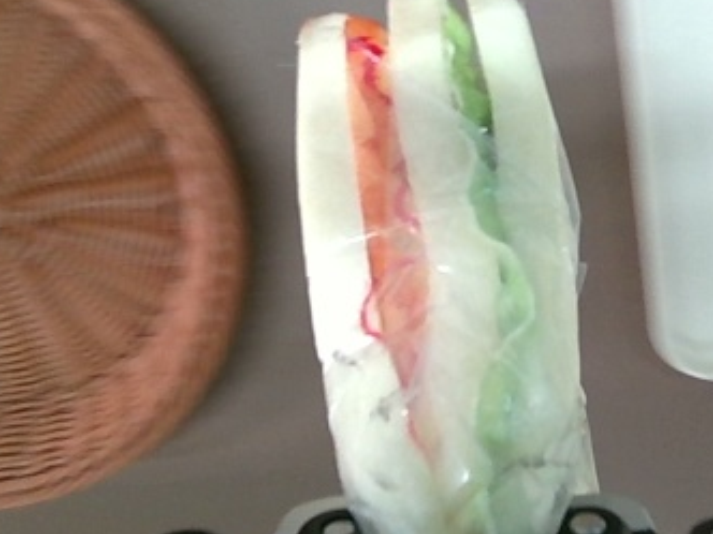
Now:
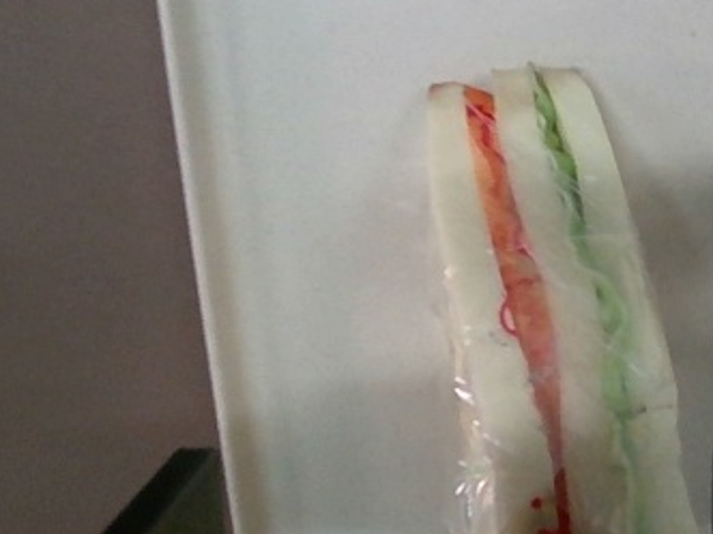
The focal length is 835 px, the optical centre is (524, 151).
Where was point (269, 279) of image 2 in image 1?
[668, 129]
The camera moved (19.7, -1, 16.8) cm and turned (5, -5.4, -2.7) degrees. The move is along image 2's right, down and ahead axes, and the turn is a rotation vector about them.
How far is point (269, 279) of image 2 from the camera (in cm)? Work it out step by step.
Match in image 1: (668, 129)
Lens distortion: small
Without the rotation = (668, 129) rotated by (-5, 5.4, 2.7) degrees = (750, 211)
Parallax in x = 750 − 269 = 481 px
Pixels from centre = 750 − 524 = 226 px
Depth = (focal length × move right − pixels from centre × move ahead) / parallax = (835 × 19.7 − 226 × 16.8) / 481 = (16449.5 − 3796.8) / 481 = 12652.7 / 481 = 26.3 cm
